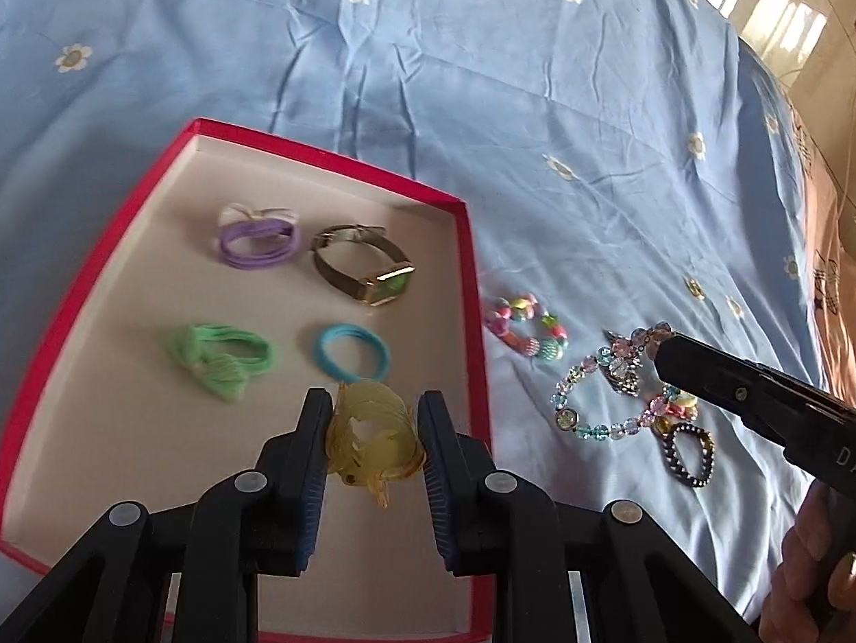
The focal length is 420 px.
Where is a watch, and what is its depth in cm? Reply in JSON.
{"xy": [376, 289], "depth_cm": 24.2}
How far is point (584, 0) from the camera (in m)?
0.441
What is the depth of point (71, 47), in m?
0.323
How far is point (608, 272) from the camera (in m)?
0.358
